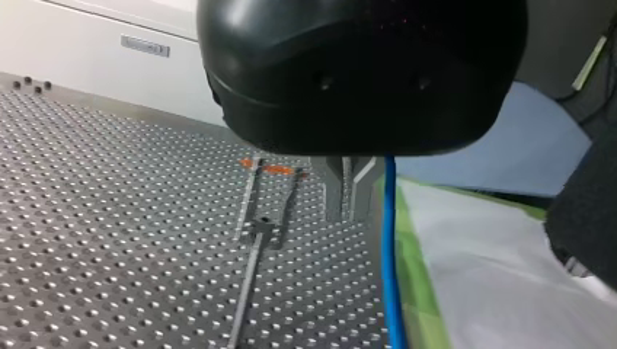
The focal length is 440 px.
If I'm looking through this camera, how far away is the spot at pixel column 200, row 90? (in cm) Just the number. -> 118.7
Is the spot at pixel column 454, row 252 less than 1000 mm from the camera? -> yes
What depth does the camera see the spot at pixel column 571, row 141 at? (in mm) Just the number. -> 965
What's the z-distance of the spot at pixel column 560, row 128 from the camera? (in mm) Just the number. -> 1009
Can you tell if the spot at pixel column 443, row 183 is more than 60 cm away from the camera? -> yes
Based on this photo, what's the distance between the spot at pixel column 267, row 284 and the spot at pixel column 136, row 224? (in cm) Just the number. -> 14.7
